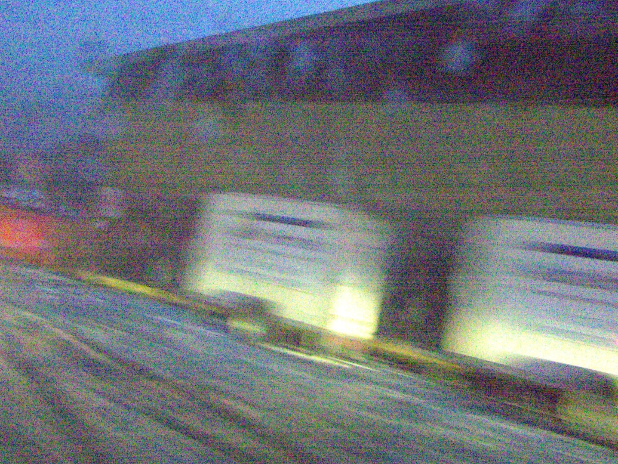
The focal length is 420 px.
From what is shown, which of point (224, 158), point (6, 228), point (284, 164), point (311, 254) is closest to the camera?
point (311, 254)

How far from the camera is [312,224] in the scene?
658 cm

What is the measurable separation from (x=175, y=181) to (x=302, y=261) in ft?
18.5

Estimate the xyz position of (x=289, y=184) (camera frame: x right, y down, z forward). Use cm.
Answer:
(-41, -97, 924)

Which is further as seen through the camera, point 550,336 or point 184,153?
point 184,153

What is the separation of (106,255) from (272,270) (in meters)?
7.18

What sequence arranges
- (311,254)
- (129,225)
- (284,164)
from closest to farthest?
(311,254) → (284,164) → (129,225)

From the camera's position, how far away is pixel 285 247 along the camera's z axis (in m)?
6.79

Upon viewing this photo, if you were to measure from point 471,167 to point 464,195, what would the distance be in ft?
1.64

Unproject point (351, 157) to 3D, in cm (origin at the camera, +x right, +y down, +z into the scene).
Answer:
(86, -144, 860)

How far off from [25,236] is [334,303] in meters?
12.5

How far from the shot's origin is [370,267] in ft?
21.6

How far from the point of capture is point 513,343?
5.09 meters

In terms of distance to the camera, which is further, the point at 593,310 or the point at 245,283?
the point at 245,283

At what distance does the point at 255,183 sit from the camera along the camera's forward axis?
9.64 metres

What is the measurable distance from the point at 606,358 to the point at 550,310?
2.36 ft

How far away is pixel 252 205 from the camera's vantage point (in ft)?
23.8

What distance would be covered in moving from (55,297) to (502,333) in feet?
27.2

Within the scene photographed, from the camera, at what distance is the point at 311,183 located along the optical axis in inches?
353

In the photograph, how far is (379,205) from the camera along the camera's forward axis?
8.20 metres

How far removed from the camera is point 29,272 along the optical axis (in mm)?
12236

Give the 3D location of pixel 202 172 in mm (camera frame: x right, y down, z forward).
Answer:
(-2585, -1381, 10467)

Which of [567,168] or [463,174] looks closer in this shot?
[567,168]
